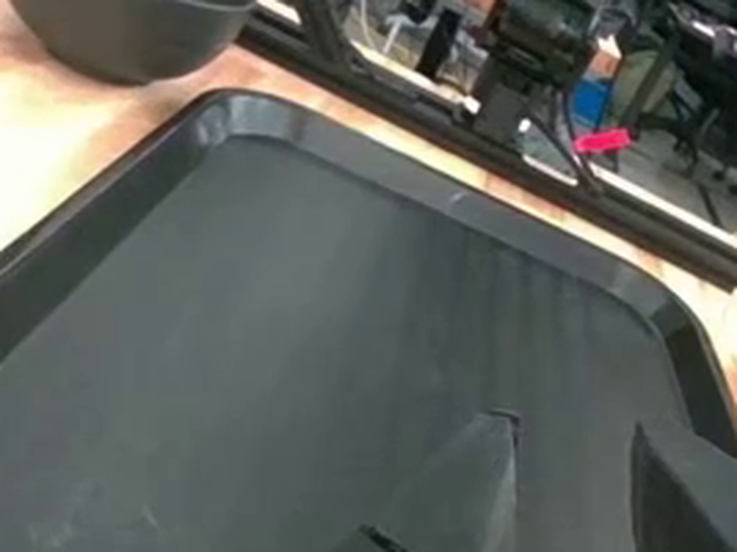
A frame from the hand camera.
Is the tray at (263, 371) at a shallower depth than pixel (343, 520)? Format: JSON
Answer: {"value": false}
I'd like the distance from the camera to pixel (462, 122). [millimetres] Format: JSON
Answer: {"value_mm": 750}
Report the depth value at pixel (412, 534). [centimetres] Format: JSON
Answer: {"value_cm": 7.3}
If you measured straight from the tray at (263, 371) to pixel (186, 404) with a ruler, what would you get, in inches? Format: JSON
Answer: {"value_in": 1.7}
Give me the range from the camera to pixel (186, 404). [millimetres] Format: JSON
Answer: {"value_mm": 350}
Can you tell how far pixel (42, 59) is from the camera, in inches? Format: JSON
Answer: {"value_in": 22.3}
